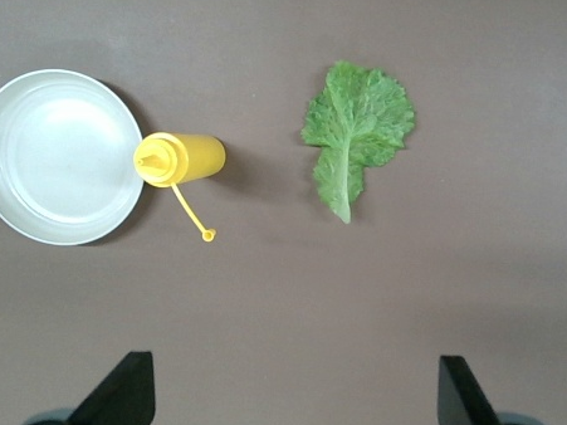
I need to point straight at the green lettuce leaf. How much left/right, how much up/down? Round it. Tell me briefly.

About 2 in right and 4 in up.

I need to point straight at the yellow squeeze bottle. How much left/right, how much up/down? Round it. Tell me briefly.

About 5 in left and 2 in up.

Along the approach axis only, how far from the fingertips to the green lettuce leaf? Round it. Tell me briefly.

The green lettuce leaf: 15 in.

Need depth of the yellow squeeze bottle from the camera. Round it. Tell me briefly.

Its depth is about 16 in.

